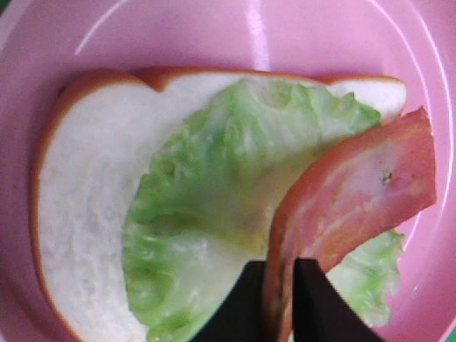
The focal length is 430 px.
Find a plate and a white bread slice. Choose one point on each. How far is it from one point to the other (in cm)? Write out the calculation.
Plate: at (433, 38), depth ≈ 18.3 cm
White bread slice: at (111, 117), depth ≈ 12.6 cm
Difference in the image plane ≈ 12.1 cm
Depth difference = 18.3 - 12.6 = 5.7 cm
Total distance = √(difference in the image plane² + depth difference²) = √(12.1² + 5.7²) = 13.4 cm
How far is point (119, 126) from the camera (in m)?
0.127
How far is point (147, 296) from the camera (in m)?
0.136
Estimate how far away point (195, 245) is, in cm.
13.8
